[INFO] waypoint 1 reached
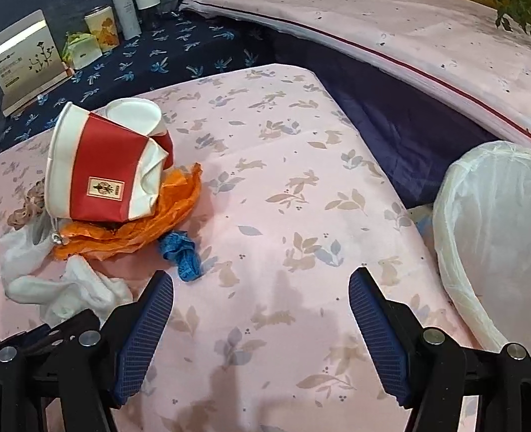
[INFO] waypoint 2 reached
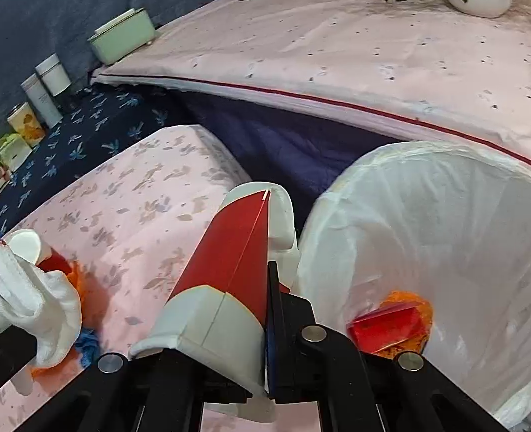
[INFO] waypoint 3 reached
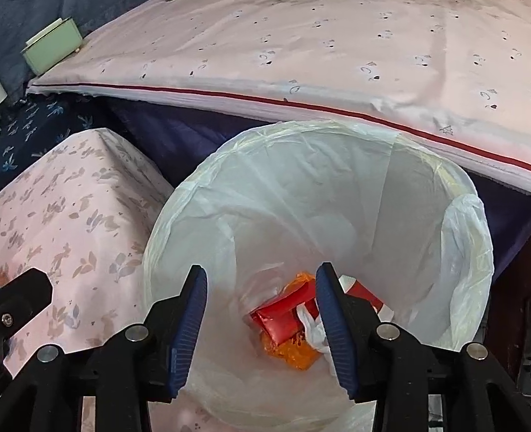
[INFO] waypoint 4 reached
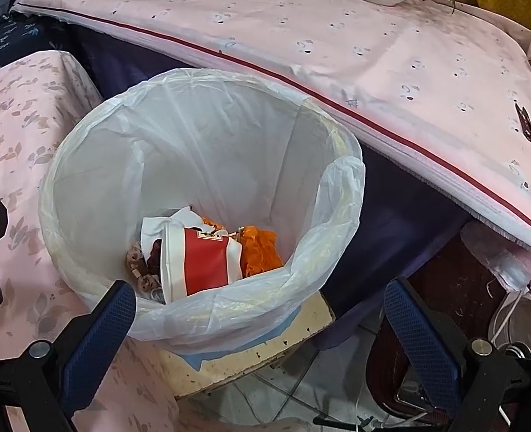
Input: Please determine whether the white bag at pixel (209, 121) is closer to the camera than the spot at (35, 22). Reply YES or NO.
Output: YES.
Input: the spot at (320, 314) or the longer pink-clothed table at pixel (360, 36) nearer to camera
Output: The longer pink-clothed table at pixel (360, 36).
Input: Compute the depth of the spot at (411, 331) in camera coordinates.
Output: 3.4 inches.
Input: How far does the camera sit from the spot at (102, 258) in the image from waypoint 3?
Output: 10.0 inches.
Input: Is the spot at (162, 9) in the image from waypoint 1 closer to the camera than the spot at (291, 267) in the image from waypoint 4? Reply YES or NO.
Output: NO.
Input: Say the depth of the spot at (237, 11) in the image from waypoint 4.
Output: 15.1 inches.
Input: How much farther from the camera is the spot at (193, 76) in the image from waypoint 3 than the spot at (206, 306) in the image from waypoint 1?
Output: 5.1 inches.
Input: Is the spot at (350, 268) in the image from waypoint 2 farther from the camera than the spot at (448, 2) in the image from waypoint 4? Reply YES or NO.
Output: NO.
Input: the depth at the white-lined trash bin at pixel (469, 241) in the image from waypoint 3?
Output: 6.9 inches.
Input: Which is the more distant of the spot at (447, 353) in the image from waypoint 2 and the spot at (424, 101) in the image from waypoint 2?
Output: The spot at (447, 353) in the image from waypoint 2.
